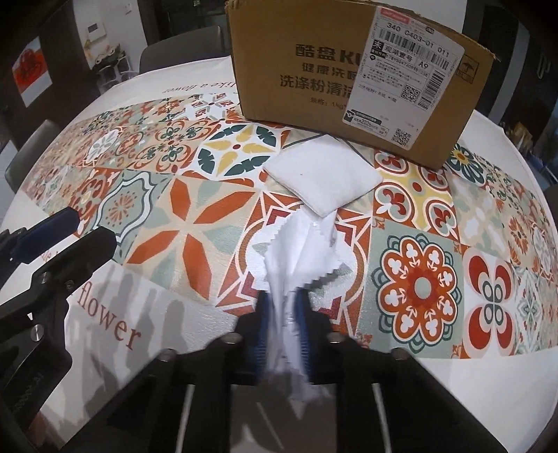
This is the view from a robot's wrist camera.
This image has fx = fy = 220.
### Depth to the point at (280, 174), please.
17.0 centimetres.

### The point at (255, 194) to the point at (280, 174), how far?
2.6 centimetres.

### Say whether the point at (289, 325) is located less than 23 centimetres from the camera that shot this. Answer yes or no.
Yes.

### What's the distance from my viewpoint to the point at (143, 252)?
14.5 centimetres.

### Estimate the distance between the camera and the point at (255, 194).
16.7 centimetres.

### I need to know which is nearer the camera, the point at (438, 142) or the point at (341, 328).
The point at (341, 328).

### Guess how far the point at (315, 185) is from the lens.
16.1 centimetres.

